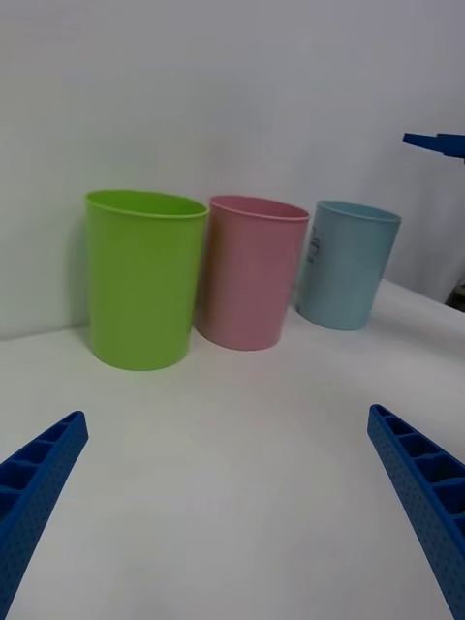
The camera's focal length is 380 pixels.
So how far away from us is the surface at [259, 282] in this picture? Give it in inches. 21.8 in
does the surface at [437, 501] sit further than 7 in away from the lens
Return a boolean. false
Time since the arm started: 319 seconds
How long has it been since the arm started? It has been 319 seconds since the arm started.
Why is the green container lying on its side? It isn't on its side; the green container is standing upright with its open end at the top.
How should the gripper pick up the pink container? Lower one finger inside the open top and one outside, then pinch the rim gently and lift straight up.
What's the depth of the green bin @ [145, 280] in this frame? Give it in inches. 18.1 in
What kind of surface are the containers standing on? They are standing on a plain white surface in front of a pale wall.
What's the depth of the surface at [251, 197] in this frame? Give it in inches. 26.1 in
